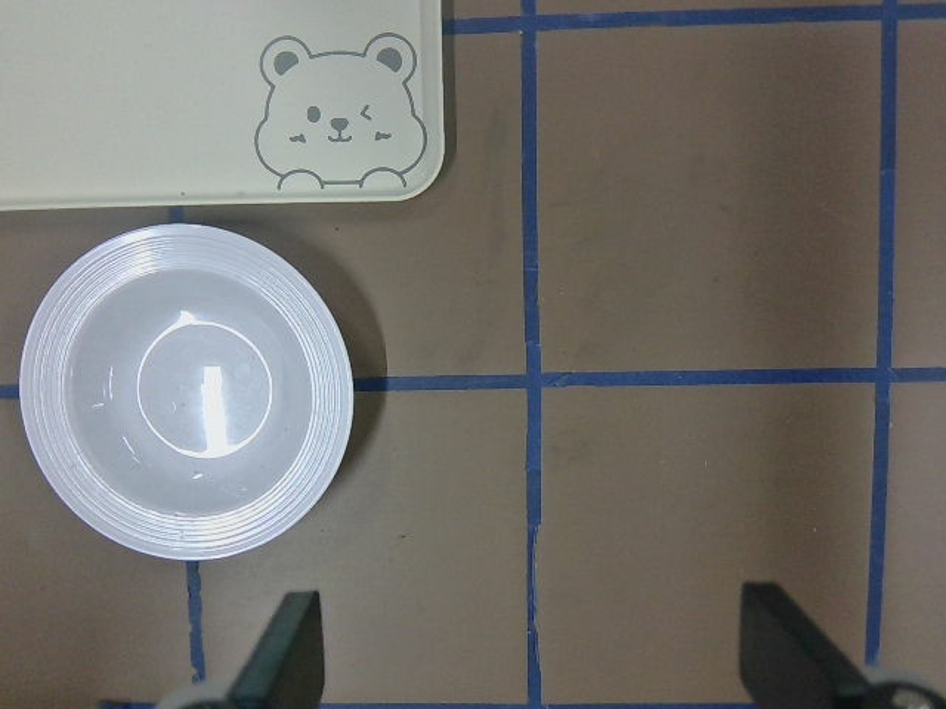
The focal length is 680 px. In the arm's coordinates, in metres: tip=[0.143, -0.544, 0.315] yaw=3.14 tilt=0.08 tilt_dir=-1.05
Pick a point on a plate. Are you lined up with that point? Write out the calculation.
Plate: at (185, 370)
Going straight down, the gripper lands at: (514, 428)
Error right in the picture ~ -0.228 m
Error up in the picture ~ 0.045 m
Picture right, in the arm's axes = (cos(yaw), sin(yaw)) = (cos(3.14), sin(3.14)) = (-1.000, 0.002)
Picture up, in the arm's axes = (-sin(yaw), cos(yaw)) = (-0.002, -1.000)
Move = error right * picture right + error up * picture up = -0.228 * (-1.000, 0.002) + 0.045 * (-0.002, -1.000) = (0.228, -0.045) m
New position = tip + move = (0.143, -0.544) + (0.228, -0.045) = (0.371, -0.589) m
Length of the move = sqrt(0.228**2 + (-0.045)**2) = 0.232 m
Lined up (within 0.02 m)? 0.232 >= 0.02, so no
